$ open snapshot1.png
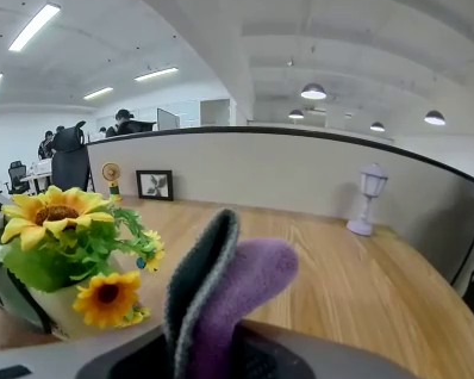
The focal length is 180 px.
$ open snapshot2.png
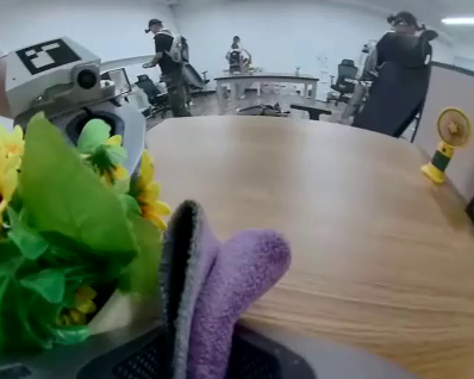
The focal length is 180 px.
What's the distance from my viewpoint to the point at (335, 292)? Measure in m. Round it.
0.14

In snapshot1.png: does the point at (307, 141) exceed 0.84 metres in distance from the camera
no

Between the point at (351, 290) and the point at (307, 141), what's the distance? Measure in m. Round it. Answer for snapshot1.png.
0.43

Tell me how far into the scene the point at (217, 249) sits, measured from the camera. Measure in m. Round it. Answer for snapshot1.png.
0.08

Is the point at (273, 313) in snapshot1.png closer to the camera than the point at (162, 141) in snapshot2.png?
yes

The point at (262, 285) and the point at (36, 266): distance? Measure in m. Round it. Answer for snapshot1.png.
0.16

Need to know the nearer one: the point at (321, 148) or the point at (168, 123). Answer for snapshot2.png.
point at (321, 148)

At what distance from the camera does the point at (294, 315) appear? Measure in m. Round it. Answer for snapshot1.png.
0.19

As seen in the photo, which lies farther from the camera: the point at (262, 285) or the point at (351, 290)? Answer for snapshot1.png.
point at (351, 290)

